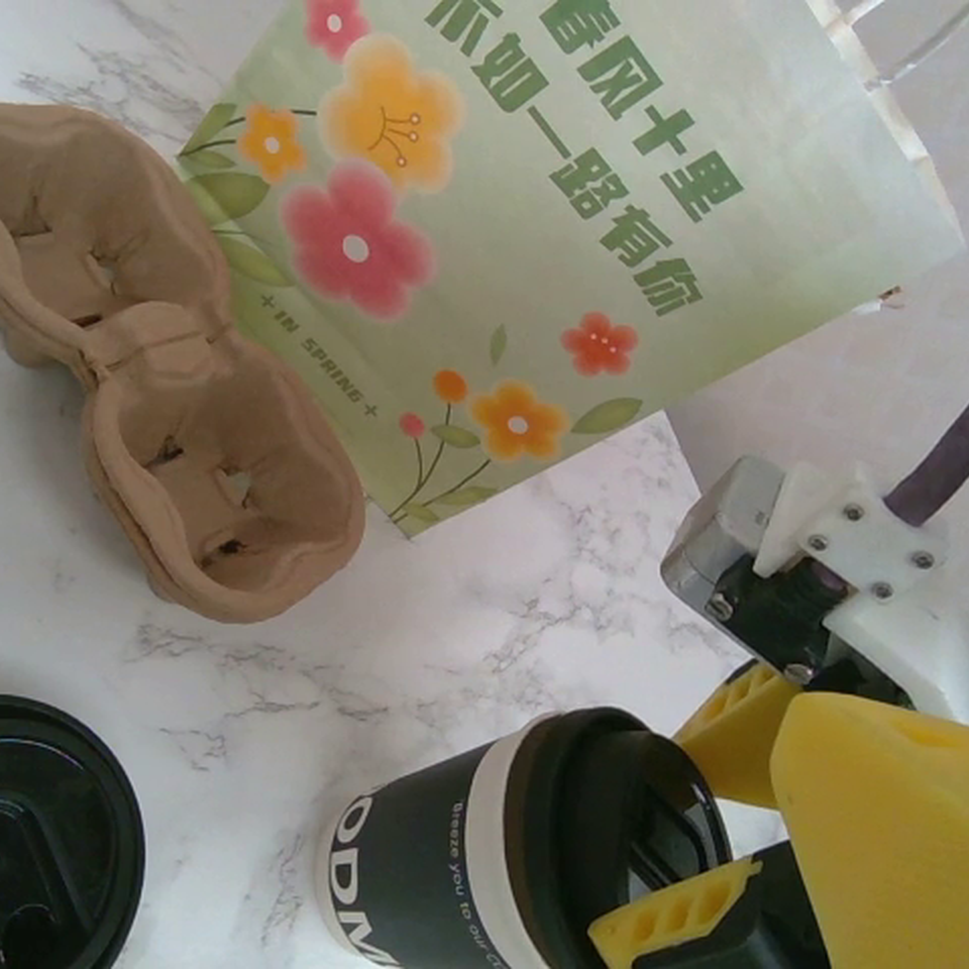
Expressed in the hand's own frame, the displacement to the lidless black cup at [485, 863] is 0.03m to the right, 0.14m down and 0.08m forward.
From the hand's current position, the brown pulp cup carrier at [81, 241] is to the left.
You point straight at the lid at [45, 889] after moving 0.09m to the left and 0.12m down.
The along-axis distance from the fingertips to the lid at [45, 889] works out to 0.05m.
